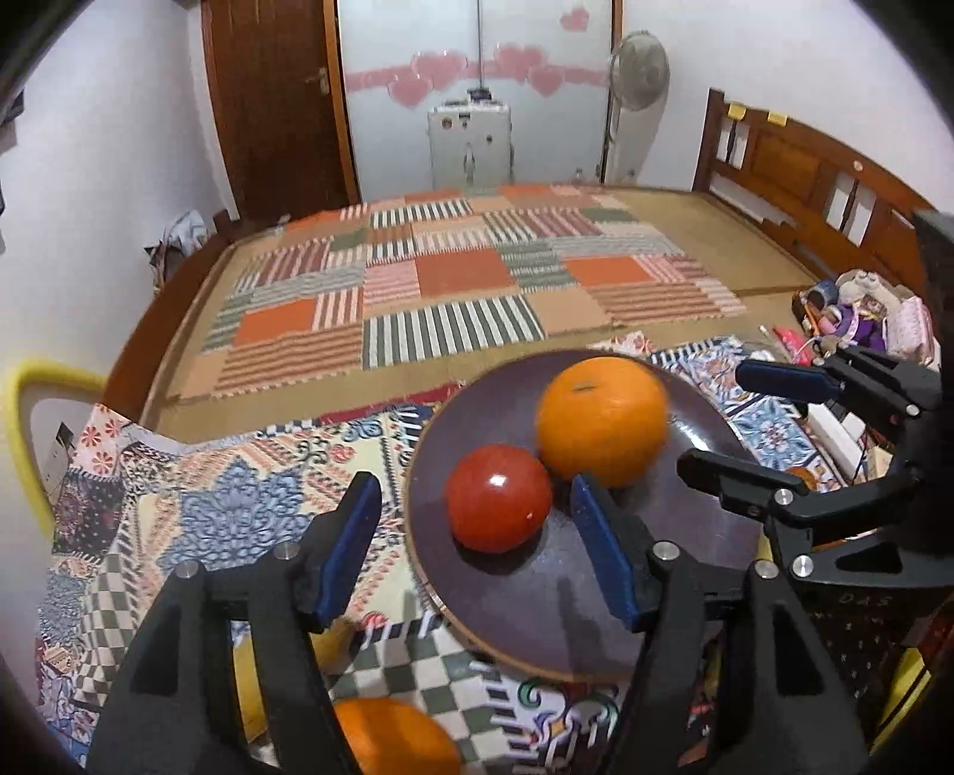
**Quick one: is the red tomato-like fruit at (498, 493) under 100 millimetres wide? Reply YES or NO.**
YES

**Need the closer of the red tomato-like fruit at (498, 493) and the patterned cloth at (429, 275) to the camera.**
the red tomato-like fruit

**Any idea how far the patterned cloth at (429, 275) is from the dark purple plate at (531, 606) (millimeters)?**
about 668 millimetres

